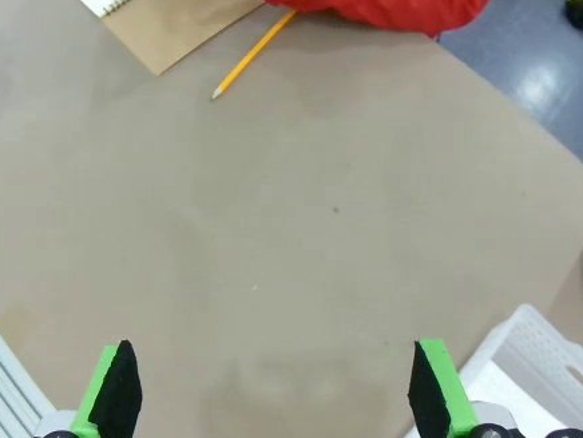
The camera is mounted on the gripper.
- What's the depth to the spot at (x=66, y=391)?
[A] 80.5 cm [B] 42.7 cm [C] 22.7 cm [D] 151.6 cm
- [B] 42.7 cm
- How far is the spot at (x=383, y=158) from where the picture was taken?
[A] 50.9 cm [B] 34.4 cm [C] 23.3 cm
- [A] 50.9 cm
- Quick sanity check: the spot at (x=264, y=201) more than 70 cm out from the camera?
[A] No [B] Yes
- [A] No
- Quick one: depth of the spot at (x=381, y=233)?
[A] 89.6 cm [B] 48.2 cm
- [B] 48.2 cm
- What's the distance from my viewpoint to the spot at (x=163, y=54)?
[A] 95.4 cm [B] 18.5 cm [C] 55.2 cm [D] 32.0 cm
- [C] 55.2 cm
